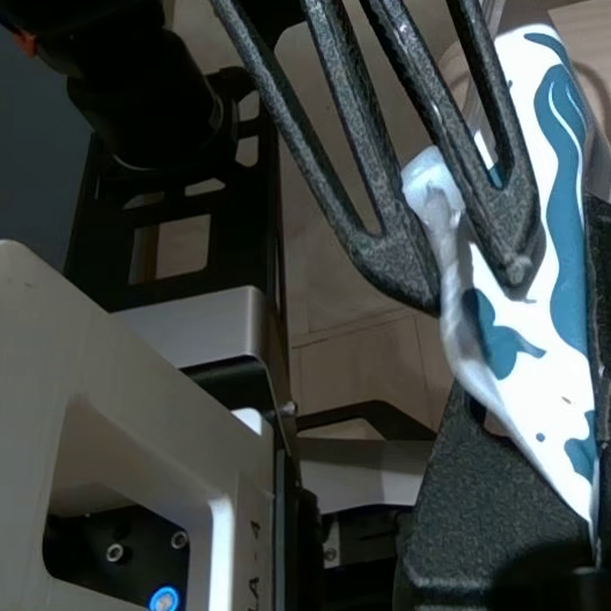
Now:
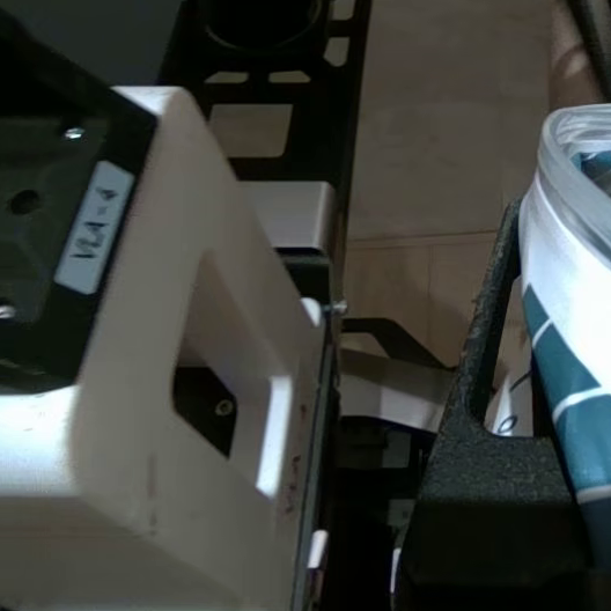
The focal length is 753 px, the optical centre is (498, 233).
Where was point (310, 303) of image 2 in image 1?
[246, 414]
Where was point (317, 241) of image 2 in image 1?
[250, 347]
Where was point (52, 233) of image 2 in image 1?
out of view
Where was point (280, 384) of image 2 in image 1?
[219, 507]
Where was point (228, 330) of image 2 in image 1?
[139, 467]
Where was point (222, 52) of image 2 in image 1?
[136, 176]
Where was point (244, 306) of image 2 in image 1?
[146, 439]
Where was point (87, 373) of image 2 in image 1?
out of view
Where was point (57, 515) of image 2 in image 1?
out of view
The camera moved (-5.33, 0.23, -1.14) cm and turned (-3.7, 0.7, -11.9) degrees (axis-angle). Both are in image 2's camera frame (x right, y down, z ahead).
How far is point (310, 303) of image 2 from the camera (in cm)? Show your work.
Match in image 1: (246, 414)
Lens distortion: small
Without the rotation = (246, 414) rotated by (3.7, -0.7, 11.9) degrees = (212, 308)
Parallax in x = 212 - 310 = -98 px
Pixels from centre = 212 - 498 = -286 px
Depth = (focal length * move right - pixels from centre * move ahead) / parallax = (753 * (-5.33) - (-286) * (-1.14)) / (-98) = (-4013.49 - 326.04) / (-98) = -4339.53 / (-98) = 44.3 cm
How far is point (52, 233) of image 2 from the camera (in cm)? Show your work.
Match in image 1: out of view, so can't triangulate
Depth ~ 19.8 cm
